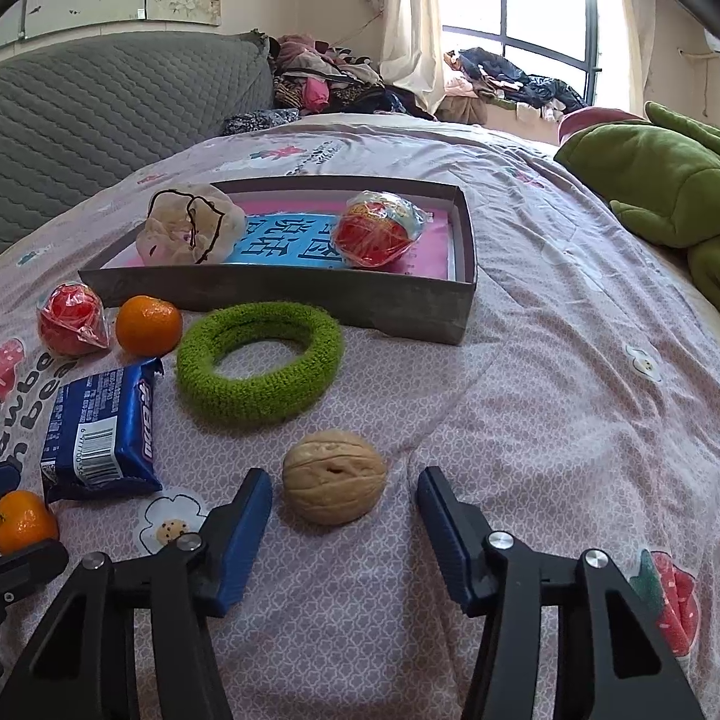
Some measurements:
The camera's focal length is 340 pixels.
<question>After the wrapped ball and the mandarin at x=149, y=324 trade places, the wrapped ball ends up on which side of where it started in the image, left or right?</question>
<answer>left</answer>
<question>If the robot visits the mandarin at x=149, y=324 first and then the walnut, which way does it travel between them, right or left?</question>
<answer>right</answer>
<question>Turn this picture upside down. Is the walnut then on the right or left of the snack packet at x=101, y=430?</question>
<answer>left</answer>
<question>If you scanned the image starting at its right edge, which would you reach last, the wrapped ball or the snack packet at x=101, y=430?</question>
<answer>the snack packet</answer>
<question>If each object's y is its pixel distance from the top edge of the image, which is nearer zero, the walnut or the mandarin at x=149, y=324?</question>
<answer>the mandarin</answer>
